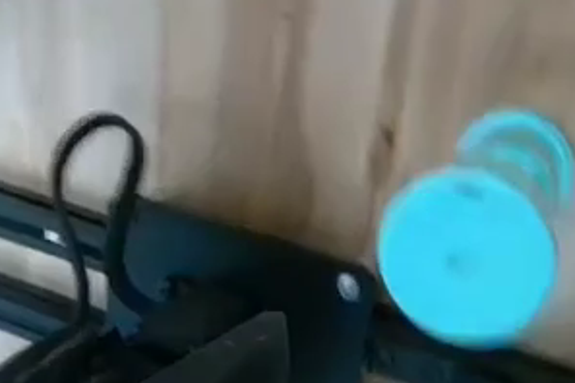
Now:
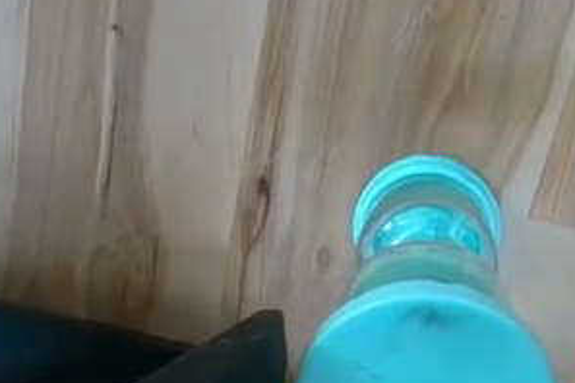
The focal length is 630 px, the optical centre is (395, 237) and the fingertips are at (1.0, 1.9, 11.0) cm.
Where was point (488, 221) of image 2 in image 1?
[561, 165]
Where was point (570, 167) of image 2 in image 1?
out of view
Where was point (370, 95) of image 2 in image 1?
[471, 64]
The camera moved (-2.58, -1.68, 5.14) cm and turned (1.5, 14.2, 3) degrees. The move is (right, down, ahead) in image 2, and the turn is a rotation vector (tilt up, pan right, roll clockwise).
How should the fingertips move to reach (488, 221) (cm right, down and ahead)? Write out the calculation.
Same point in image 1: (561, 165)
Lens distortion: small
With the camera's turn undone = (561, 165) rotated by (-1.5, -14.2, -3) degrees = (398, 180)
Parallax in x = 398 - 488 = -90 px
Pixels from centre = 398 - 395 = 3 px
Depth = (focal length * move right - pixels from centre * move ahead) / parallax = (630 * (-2.58) - 3 * 5.14) / (-90) = (-1625.4 - 15.42) / (-90) = -1640.82 / (-90) = 18.2 cm
Right of the camera = (x - centre x) * depth / focal length = (488 - 395) * 18.2 / 630 = 2.7 cm
Down from the camera = (y - centre y) * depth / focal length = (221 - 237) * 18.2 / 630 = -0.5 cm
From the fingertips = (right, down, depth) - fingertips = (2.7, -0.5, 18.2) - (1.0, 1.9, 11.0) = (1.7, -2.4, 7.2) cm
Would the fingertips close on that exact spot? no
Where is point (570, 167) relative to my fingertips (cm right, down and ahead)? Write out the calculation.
Same point in image 1: out of view, so can't triangulate
Depth by eye ~ 18.5 cm
Right of the camera = (x - centre x) * depth / focal length = (570 - 395) * 18.5 / 630 = 5.1 cm
Down from the camera = (y - centre y) * depth / focal length = (167 - 237) * 18.5 / 630 = -2.1 cm
From the fingertips = (right, down, depth) - fingertips = (5.1, -2.1, 18.5) - (1.0, 1.9, 11.0) = (4.1, -4.0, 7.5) cm
Would the fingertips close on that exact spot? no
